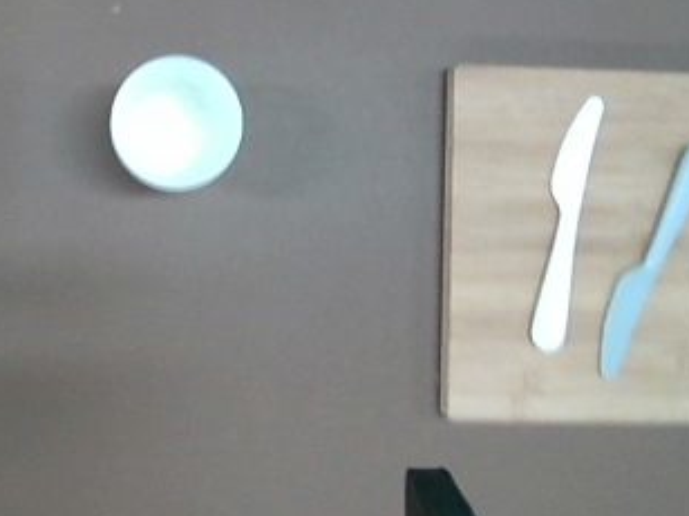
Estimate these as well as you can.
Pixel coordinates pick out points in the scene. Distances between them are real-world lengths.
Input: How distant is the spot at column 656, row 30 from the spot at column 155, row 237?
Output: approximately 380 millimeters
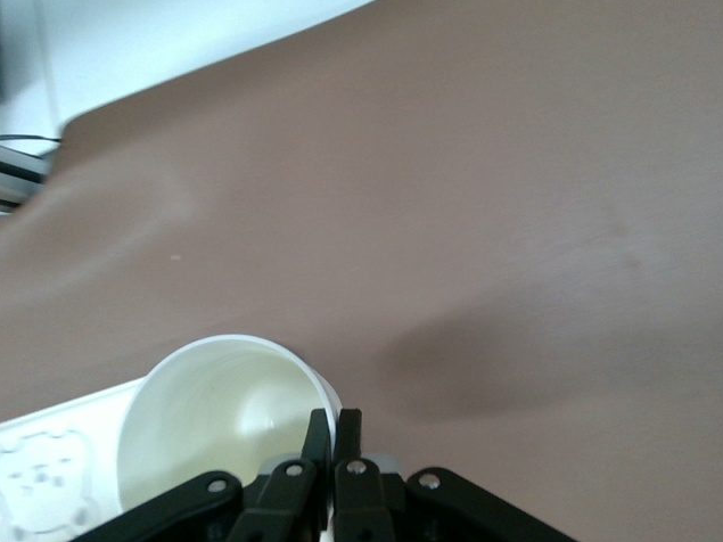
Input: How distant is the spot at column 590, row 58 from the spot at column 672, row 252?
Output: approximately 133 millimeters
